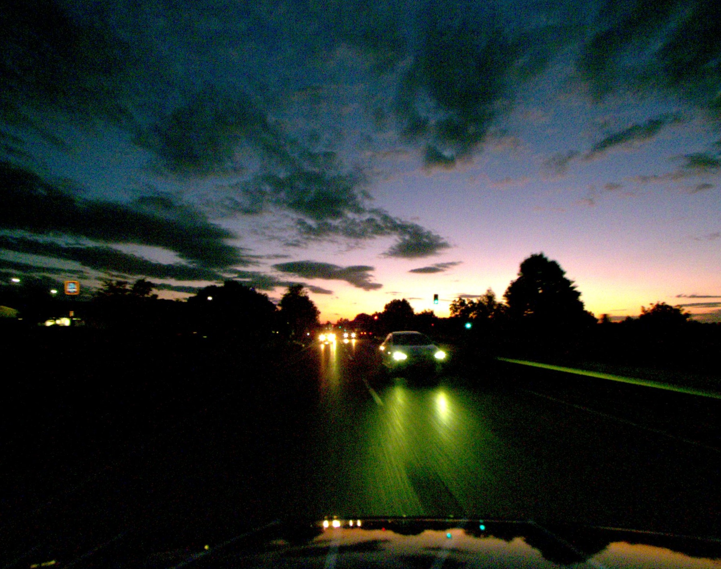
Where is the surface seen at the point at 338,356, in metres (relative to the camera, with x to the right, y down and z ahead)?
(-1.37, 4.53, 22.60)

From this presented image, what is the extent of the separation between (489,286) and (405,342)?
146 feet

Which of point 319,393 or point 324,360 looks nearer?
point 319,393

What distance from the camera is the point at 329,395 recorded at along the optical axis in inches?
358

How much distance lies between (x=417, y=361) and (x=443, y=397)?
16.2 ft

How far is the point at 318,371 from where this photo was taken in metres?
14.5

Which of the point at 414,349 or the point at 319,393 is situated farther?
the point at 414,349

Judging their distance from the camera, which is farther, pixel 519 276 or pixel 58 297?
pixel 58 297

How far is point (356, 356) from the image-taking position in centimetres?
2223

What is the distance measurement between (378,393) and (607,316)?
2336 cm

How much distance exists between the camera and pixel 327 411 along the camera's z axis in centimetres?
721

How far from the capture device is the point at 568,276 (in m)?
50.9

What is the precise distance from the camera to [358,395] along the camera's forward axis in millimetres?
8934

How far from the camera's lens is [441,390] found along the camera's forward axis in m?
9.50

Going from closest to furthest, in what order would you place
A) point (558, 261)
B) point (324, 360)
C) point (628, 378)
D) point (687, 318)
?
point (628, 378) → point (324, 360) → point (558, 261) → point (687, 318)

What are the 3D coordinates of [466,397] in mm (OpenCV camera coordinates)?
(2524, 2672, 8484)

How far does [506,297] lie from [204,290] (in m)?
60.3

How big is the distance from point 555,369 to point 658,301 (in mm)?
94906

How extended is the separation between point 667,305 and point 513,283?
56588 mm

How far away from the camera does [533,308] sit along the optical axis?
46.9 meters

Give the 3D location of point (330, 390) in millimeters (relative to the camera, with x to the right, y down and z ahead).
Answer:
(-823, 2944, 9877)

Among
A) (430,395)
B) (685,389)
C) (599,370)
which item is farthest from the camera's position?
(430,395)

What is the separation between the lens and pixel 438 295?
5055cm
